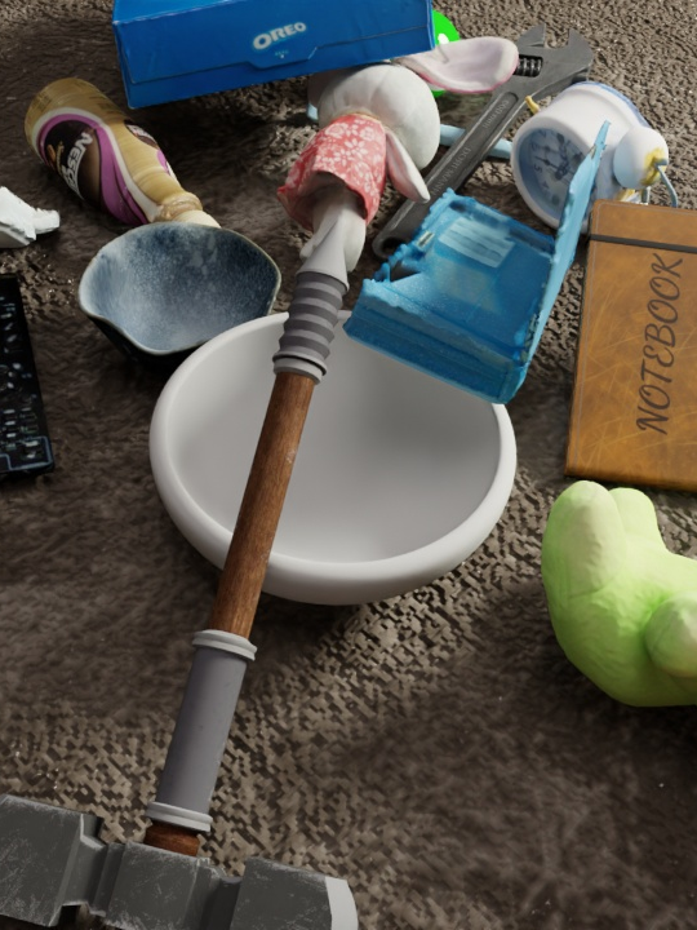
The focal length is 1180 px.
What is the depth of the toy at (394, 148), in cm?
75.4
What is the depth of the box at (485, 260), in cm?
63.2
